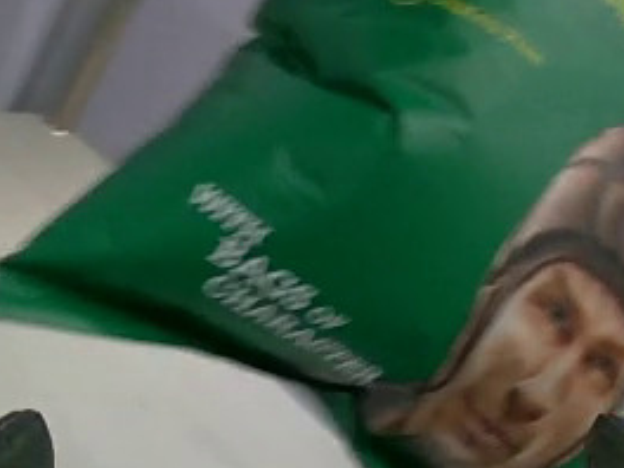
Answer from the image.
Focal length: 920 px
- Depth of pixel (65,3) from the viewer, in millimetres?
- 1012 mm or so.
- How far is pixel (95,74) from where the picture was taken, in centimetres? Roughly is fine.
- About 89 cm.
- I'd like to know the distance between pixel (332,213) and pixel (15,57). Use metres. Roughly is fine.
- About 0.89 m, straight-line.
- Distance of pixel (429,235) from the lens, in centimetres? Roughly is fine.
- 20 cm or so.
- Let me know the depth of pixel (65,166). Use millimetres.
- It's about 846 mm away.
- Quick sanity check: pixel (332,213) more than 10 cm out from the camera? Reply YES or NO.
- YES
